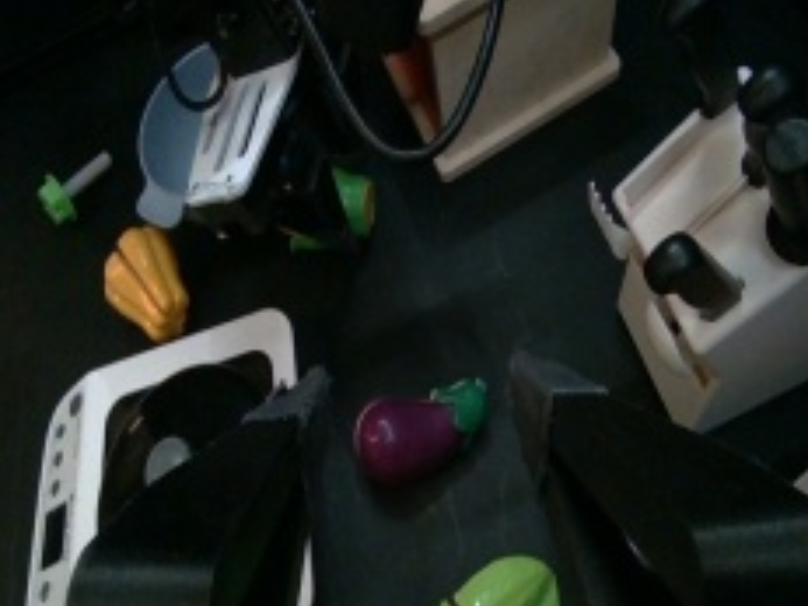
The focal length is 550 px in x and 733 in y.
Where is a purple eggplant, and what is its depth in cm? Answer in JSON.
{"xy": [397, 439], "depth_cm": 30.4}
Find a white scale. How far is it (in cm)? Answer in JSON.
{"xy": [71, 464], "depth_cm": 33.7}
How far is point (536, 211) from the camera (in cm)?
38.2
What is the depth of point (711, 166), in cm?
22.8
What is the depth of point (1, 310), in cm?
43.4
